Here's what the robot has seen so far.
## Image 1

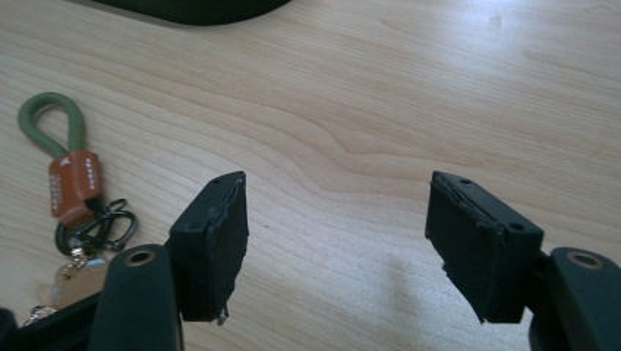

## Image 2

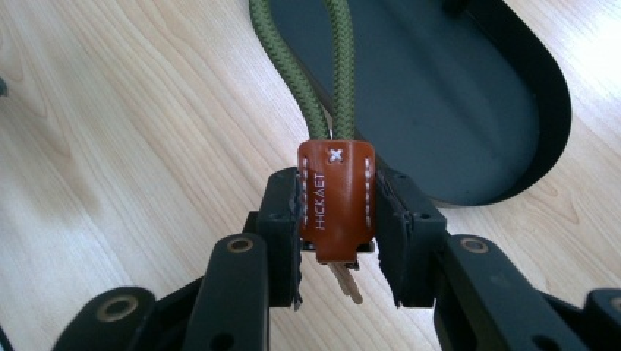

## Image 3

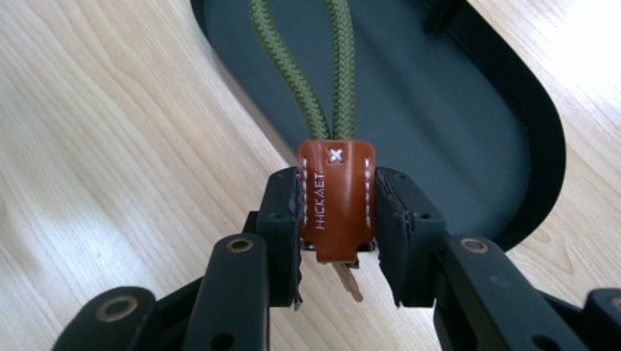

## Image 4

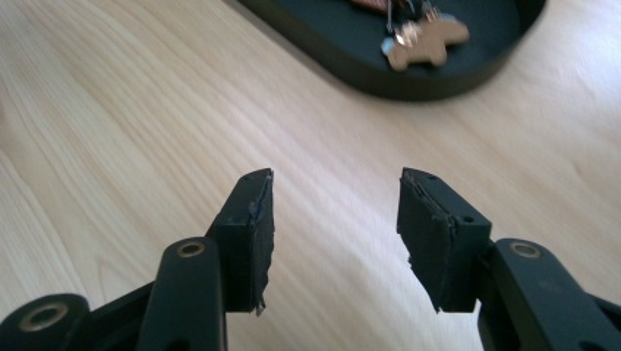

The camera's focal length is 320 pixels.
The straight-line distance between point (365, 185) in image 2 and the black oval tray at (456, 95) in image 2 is 20.2 centimeters.
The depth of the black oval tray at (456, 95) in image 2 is 25.7 centimeters.
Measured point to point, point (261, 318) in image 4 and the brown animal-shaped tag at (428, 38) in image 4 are 20.5 centimeters apart.
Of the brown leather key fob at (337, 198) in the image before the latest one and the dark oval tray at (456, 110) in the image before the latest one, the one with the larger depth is the dark oval tray.
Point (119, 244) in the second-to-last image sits 21.9 centimeters from the camera.
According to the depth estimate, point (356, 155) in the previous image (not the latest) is 9.6 centimeters from the camera.
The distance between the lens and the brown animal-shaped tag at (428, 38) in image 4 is 21.7 centimeters.
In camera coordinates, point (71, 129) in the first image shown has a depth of 18.3 centimeters.
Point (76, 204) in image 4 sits 19.5 centimeters from the camera.
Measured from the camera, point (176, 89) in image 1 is 20.1 centimeters away.
